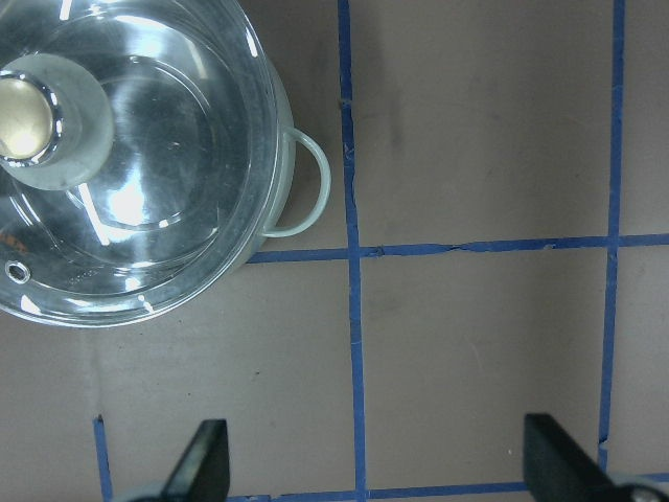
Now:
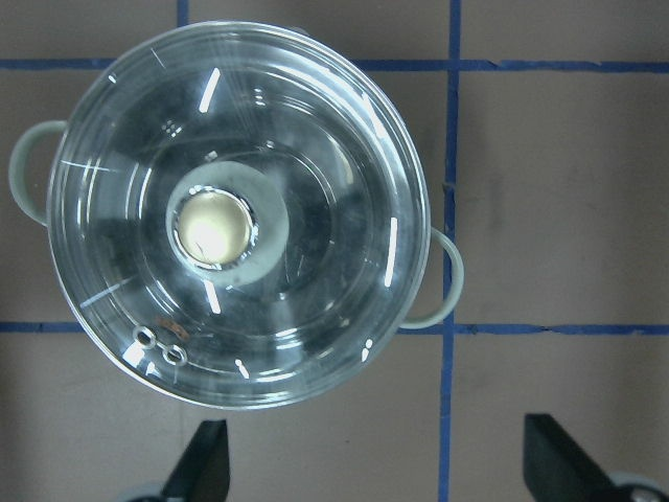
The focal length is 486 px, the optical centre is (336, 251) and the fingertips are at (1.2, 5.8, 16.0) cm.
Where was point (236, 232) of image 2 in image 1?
[39, 125]
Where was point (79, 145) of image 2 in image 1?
out of view
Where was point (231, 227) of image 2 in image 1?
[33, 119]
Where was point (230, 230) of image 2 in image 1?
[32, 122]
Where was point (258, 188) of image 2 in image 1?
[75, 81]
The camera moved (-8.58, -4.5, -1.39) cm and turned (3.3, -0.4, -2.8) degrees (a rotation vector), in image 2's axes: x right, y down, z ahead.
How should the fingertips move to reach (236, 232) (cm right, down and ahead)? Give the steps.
In image 1: (39, 125)
Lens distortion: small
Without the rotation = (39, 125) rotated by (-3.3, 0.4, 2.8) degrees = (53, 141)
Parallax in x = 53 − 236 = -183 px
Pixels from centre = 53 − 336 = -283 px
Depth = (focal length × move right − pixels from centre × move ahead) ÷ parallax = (486 × (-8.58) − (-283) × (-1.39)) ÷ (-183) = (-4169.88 − 393.37) ÷ (-183) = -4563.25 ÷ (-183) = 24.9 cm
Right of the camera = (x − centre x) × depth ÷ focal length = (236 − 336) × 24.9 ÷ 486 = -5.1 cm
Down from the camera = (y − centre y) × depth ÷ focal length = (232 − 251) × 24.9 ÷ 486 = -1.0 cm
Offset = (right, down, depth) − fingertips = (-5.1, -1.0, 24.9) − (1.2, 5.8, 16.0) = (-6.3, -6.8, 8.9) cm
Would the fingertips close on that exact spot? no
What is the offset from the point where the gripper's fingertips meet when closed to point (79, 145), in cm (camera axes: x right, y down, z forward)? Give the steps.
In image 1: out of view, so can't triangulate
Depth by eye ≈ 30.9 cm
Right of the camera = (x − centre x) × depth ÷ focal length = (79 − 336) × 30.9 ÷ 486 = -16.3 cm
Down from the camera = (y − centre y) × depth ÷ focal length = (145 − 251) × 30.9 ÷ 486 = -6.7 cm
Offset = (right, down, depth) − fingertips = (-16.3, -6.7, 30.9) − (1.2, 5.8, 16.0) = (-17.5, -12.5, 14.9) cm
Would the fingertips close on that exact spot? no
